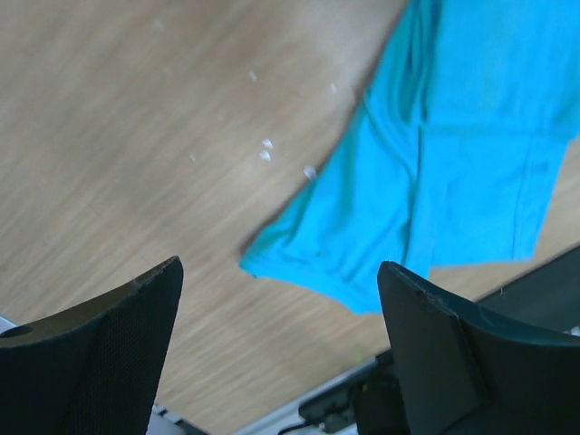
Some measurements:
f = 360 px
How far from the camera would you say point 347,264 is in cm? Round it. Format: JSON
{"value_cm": 32}

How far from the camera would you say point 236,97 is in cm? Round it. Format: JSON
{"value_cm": 27}

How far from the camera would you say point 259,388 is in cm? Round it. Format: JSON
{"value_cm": 44}

